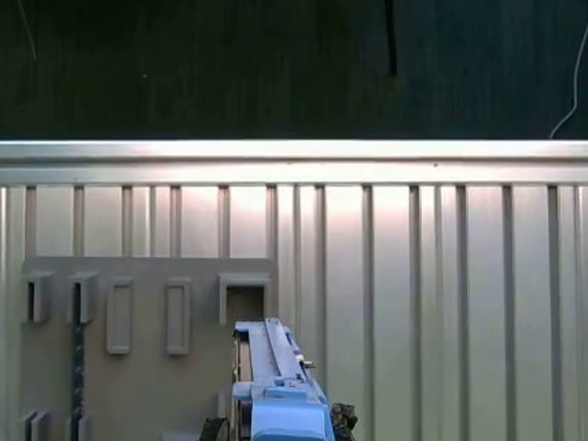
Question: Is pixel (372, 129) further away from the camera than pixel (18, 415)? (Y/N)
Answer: Y.

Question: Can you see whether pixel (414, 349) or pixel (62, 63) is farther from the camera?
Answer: Pixel (62, 63).

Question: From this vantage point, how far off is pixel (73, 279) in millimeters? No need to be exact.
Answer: 400 millimetres.

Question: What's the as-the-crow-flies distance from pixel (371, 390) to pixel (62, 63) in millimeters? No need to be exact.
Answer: 1100 millimetres.

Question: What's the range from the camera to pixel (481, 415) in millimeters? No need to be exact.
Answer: 467 millimetres.

